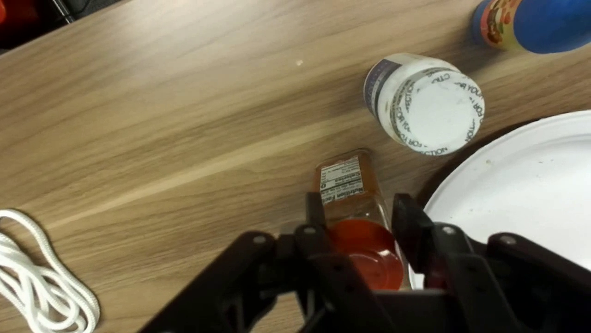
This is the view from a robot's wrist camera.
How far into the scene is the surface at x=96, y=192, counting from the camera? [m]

roughly 0.27 m

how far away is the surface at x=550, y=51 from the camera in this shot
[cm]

roughly 16 cm

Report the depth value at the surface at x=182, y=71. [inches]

roughly 9 in

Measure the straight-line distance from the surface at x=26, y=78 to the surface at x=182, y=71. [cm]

roughly 11 cm

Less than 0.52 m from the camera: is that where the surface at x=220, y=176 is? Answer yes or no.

yes

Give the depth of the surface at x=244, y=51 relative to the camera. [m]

roughly 0.23 m

